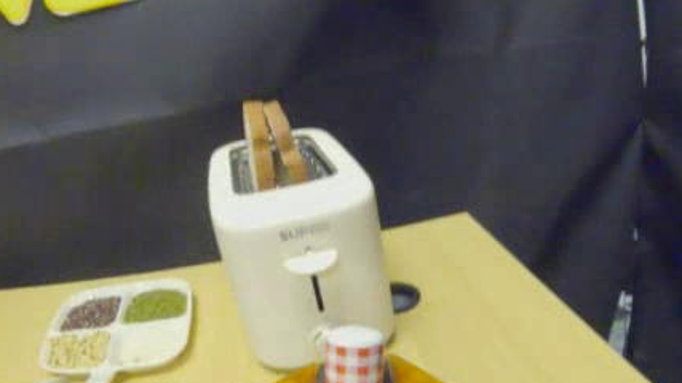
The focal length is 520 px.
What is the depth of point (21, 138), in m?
0.572
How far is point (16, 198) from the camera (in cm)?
58.9
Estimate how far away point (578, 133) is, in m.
0.743
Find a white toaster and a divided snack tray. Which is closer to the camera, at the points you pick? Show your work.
White toaster: at (301, 229), depth: about 33.2 cm
Divided snack tray: at (123, 321), depth: about 45.8 cm
Depths: 33.2 < 45.8
Answer: white toaster
